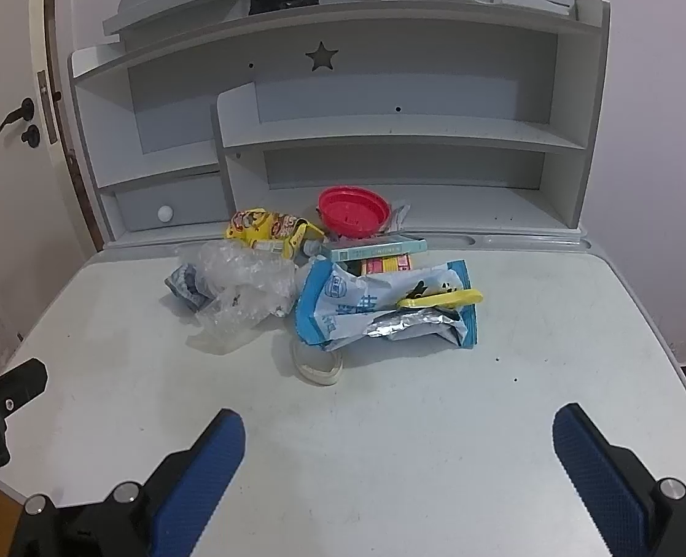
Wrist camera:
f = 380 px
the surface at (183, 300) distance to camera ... 16.1 inches
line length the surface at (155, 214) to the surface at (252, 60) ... 11.3 inches
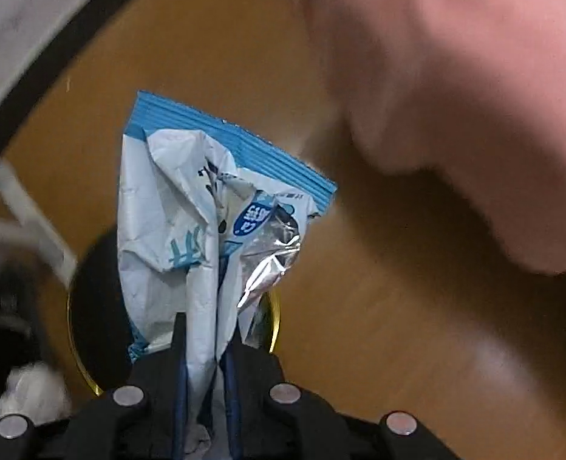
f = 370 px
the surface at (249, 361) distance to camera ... 3.7 inches
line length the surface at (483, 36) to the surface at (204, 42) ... 24.9 inches
